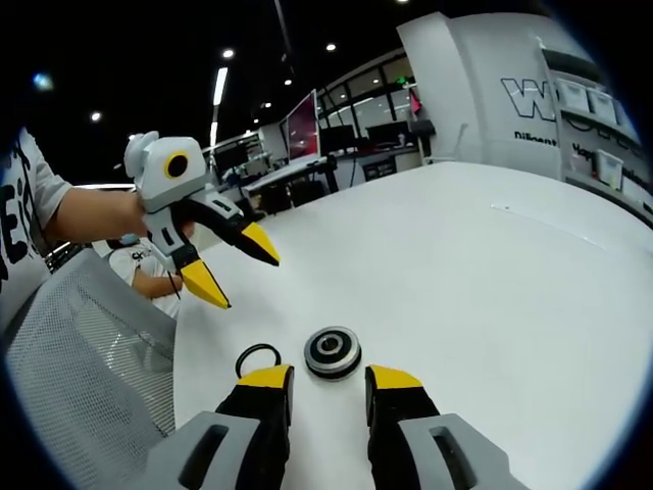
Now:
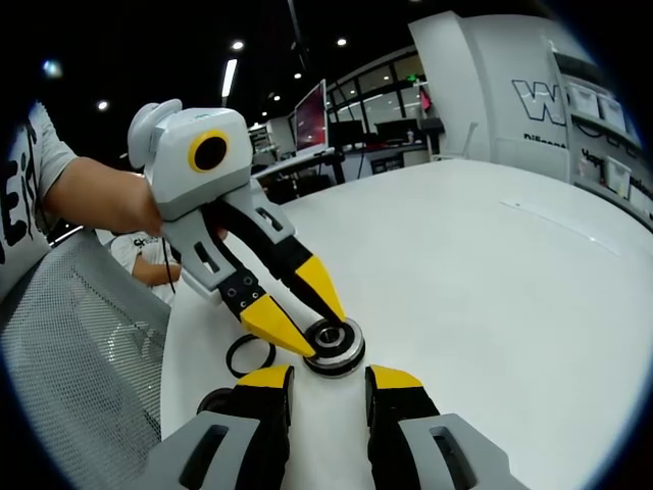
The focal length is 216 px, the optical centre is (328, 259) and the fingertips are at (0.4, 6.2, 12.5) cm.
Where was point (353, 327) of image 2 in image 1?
[350, 335]
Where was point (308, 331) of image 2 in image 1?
[310, 340]
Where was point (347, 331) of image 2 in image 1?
[345, 339]
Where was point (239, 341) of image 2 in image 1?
[247, 351]
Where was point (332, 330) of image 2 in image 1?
[331, 338]
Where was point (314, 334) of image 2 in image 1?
[315, 343]
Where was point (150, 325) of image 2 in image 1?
[152, 334]
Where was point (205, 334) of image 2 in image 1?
[213, 345]
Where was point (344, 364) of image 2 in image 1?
[343, 369]
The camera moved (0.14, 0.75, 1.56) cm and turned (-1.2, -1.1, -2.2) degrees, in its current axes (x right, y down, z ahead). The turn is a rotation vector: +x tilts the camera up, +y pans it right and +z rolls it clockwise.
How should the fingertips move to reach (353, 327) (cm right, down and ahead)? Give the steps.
Same point in image 1: (350, 335)
Lens distortion: small
Corrected for the turn = (350, 335) rotated by (1.2, 1.1, 2.2) degrees = (351, 331)
Parallax in y = 331 - 327 = 4 px, too small to triangulate
Depth by eye ≈ 13.5 cm
Right of the camera ≈ 1.6 cm
Down from the camera ≈ 4.4 cm
From the fingertips = (right, down, depth) - fingertips = (1.6, 4.4, 13.5) - (0.4, 6.2, 12.5) = (1.2, -1.8, 1.0) cm
Between the fingers? no
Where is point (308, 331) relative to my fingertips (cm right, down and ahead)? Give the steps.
Same point in image 1: (310, 340)
Lens distortion: small
Corrected for the turn = (310, 340) rotated by (1.2, 1.1, 2.2) degrees = (311, 334)
Parallax in x = 311 - 308 = 3 px, too small to triangulate
Depth by eye ≈ 14.1 cm
Right of the camera = (x - centre x) * depth / focal length = (308 - 328) * 14.1 / 216 = -1.3 cm
Down from the camera = (y - centre y) * depth / focal length = (331 - 259) * 14.1 / 216 = 4.7 cm
From the fingertips = (right, down, depth) - fingertips = (-1.3, 4.7, 14.1) - (0.4, 6.2, 12.5) = (-1.7, -1.5, 1.6) cm
Between the fingers? no
